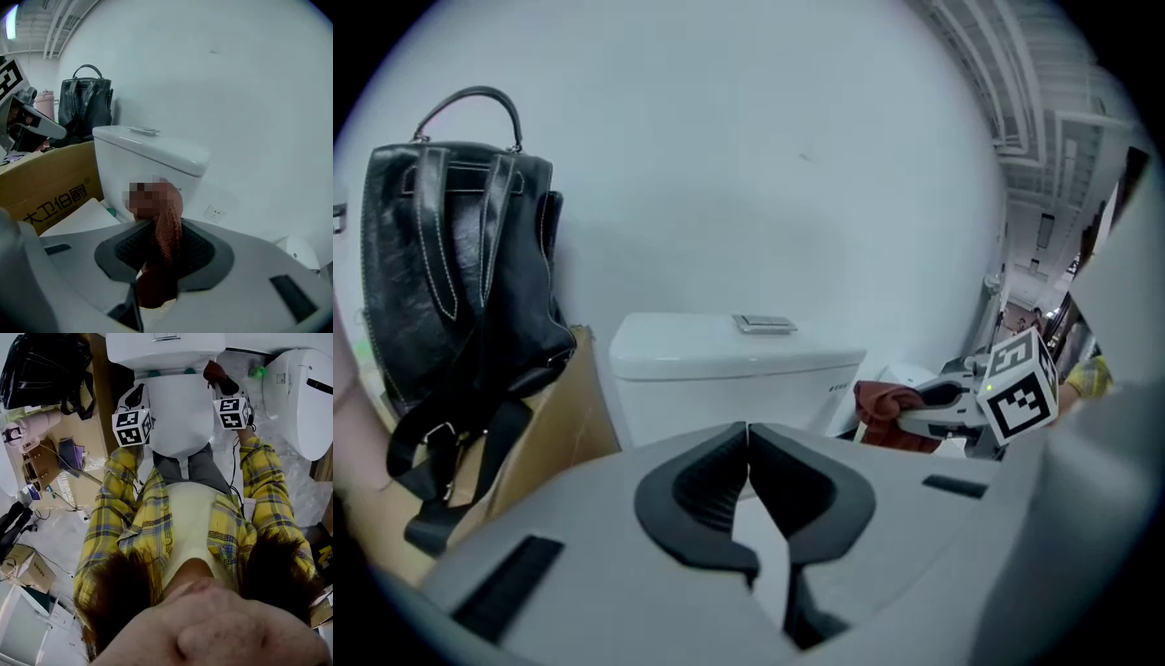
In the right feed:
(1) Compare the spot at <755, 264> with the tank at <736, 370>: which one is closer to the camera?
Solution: the tank at <736, 370>
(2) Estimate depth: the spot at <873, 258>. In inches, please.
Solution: about 19 in
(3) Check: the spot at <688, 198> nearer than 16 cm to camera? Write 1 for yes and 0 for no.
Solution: 0
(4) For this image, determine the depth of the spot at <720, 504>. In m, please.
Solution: about 0.08 m
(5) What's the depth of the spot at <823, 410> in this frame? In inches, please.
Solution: about 12 in
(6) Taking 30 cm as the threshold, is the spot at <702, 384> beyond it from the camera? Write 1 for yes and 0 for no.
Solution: 0
